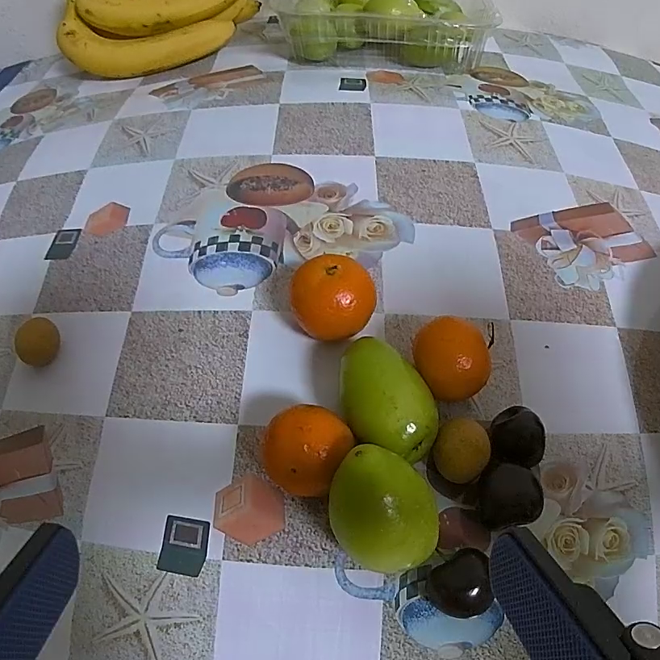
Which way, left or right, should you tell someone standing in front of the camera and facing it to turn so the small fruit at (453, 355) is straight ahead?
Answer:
Left.
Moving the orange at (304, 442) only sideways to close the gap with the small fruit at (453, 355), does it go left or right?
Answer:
Right.
